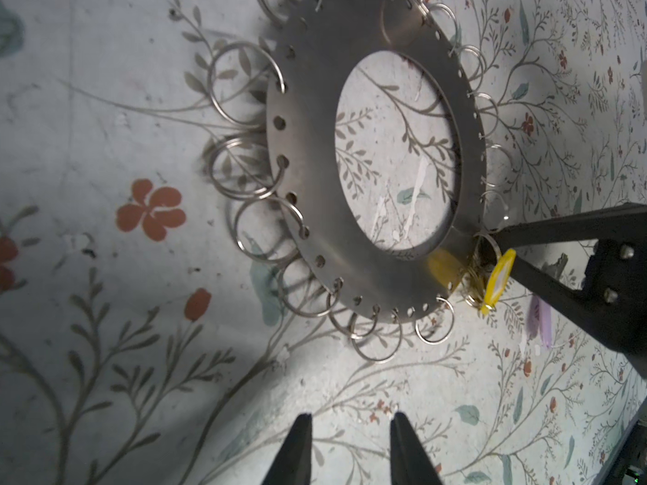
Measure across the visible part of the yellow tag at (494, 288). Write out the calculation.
Real size ≈ 3.6 cm
Endpoints: (484, 315), (510, 249)
Size in pixels = √((510 − 484)² + (315 − 249)²) = 71 px
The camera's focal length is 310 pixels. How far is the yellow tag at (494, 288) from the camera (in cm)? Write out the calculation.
Distance = focal length × real size ÷ size in pixels = 310 × 3.6 ÷ 71 = 15.7 cm
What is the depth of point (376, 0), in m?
0.135
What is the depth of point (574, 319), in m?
0.162
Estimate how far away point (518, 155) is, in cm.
21.8
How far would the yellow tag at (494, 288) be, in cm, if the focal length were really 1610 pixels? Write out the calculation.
Distance = focal length × real size ÷ size in pixels = 1610 × 3.6 ÷ 71 = 81.6 cm
